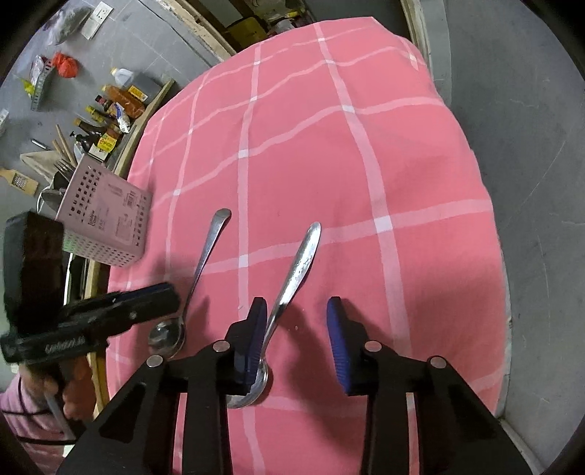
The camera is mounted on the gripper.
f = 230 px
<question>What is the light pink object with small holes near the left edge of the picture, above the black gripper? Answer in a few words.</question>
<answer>A perforated basket or container</answer>
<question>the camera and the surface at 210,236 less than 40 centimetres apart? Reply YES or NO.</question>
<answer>YES</answer>
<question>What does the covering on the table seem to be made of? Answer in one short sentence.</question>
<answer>It seems to be made of fabric.</answer>
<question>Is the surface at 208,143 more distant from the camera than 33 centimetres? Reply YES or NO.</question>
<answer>NO</answer>
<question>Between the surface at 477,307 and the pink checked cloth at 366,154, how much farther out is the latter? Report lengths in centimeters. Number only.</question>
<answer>5.0</answer>
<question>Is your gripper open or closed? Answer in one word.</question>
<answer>Open</answer>
